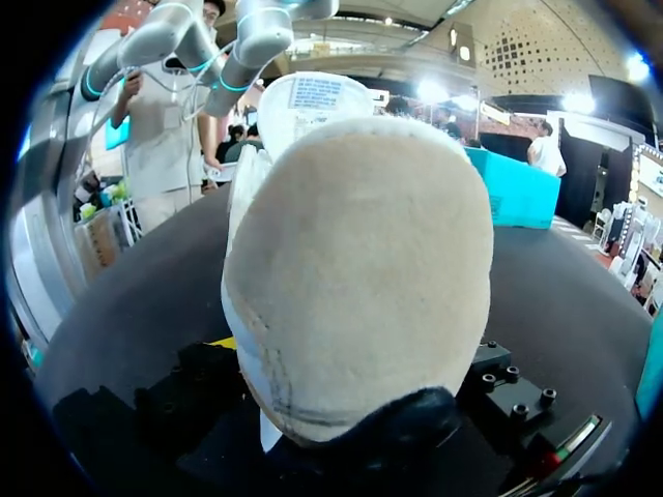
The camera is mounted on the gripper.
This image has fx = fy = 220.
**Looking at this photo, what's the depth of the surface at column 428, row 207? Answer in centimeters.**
4.3 cm.

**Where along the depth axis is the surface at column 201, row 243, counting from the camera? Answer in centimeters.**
26.4 cm.

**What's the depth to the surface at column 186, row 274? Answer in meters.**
0.196 m.

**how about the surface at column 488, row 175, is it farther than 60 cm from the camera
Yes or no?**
No.

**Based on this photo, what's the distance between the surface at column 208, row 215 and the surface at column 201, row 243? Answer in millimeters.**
148 mm.

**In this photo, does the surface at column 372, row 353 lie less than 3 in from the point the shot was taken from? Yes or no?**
Yes.

